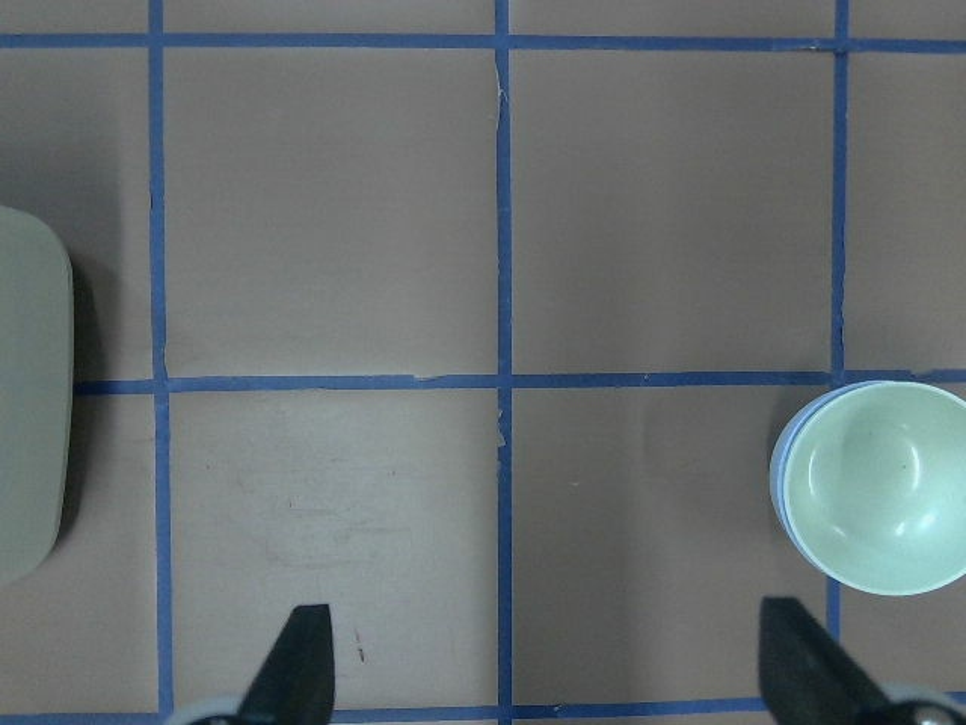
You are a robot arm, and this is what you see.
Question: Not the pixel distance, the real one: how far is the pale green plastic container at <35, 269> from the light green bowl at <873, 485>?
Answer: 57.7 cm.

